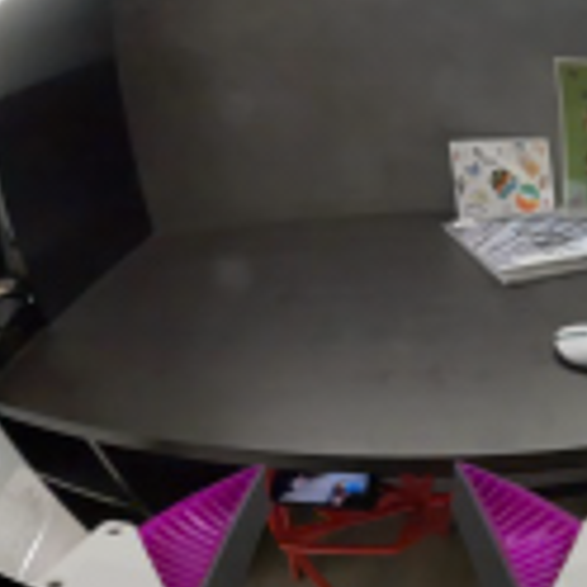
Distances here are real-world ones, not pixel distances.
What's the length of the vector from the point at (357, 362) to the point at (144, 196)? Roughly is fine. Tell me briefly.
About 76 cm, straight-line.
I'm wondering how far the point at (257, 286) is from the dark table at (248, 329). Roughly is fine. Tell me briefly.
About 12 cm.
